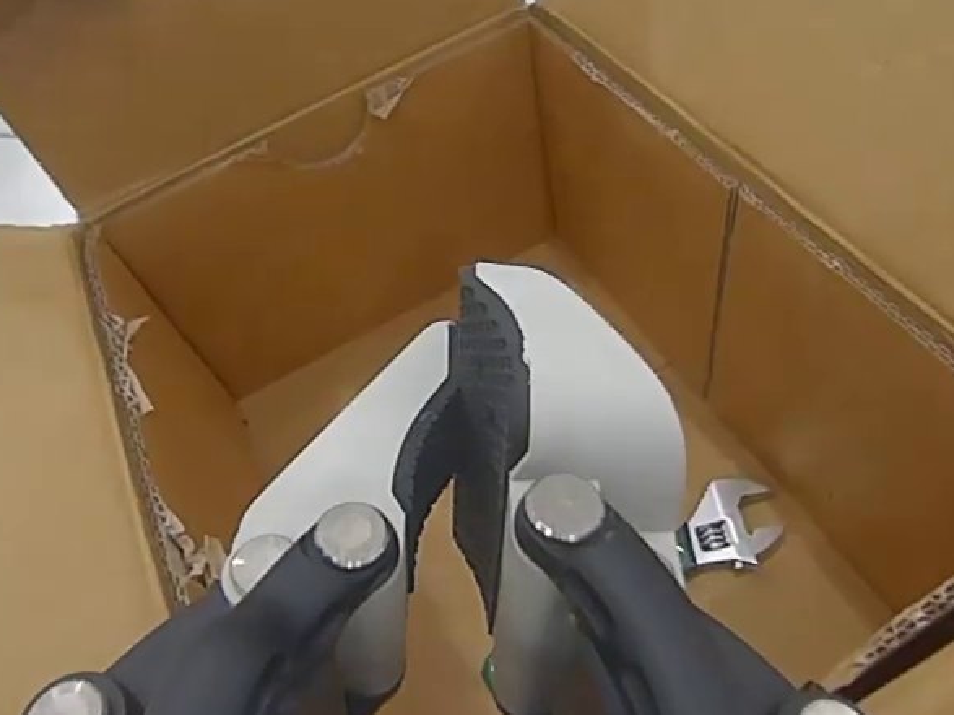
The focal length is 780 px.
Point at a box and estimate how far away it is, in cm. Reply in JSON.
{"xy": [891, 39], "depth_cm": 22.0}
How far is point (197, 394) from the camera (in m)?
0.369
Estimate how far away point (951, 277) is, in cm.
21.6
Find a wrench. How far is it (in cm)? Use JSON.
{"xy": [725, 530], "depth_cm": 35.1}
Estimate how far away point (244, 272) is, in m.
0.397
